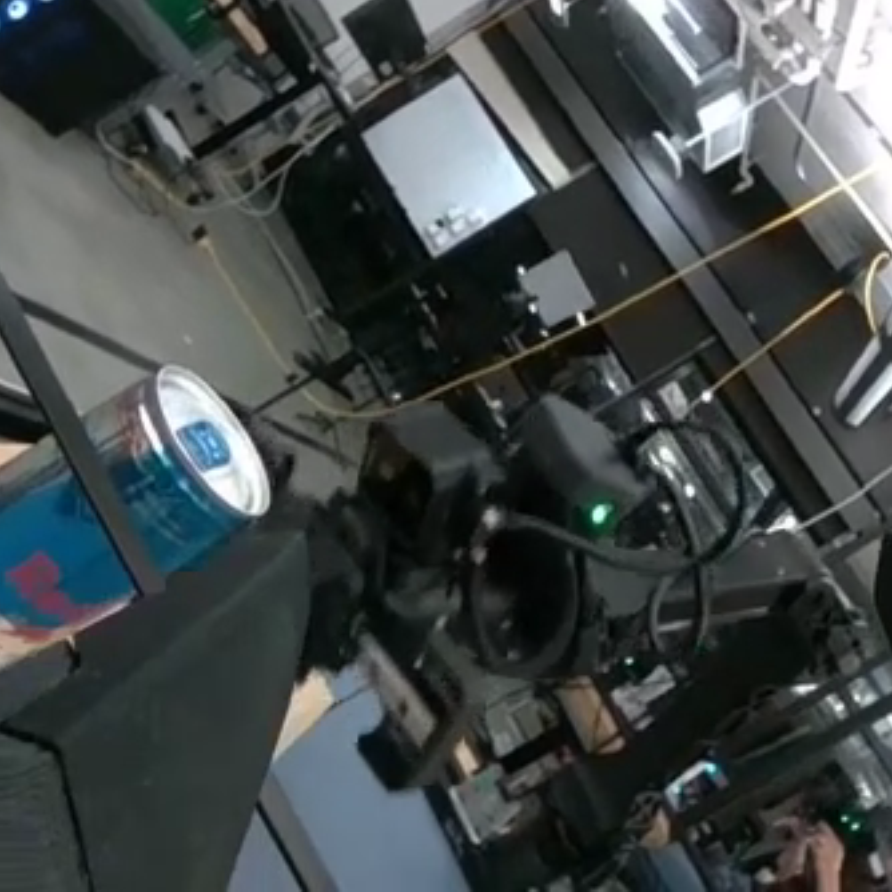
Tell me which way, left or right, the TCP should go for the can near (28,559).
A) right
B) left
B
I need the approach-axis distance from the fingertips to the can near (28,559).
A) 0.167 m
B) 0.110 m
B
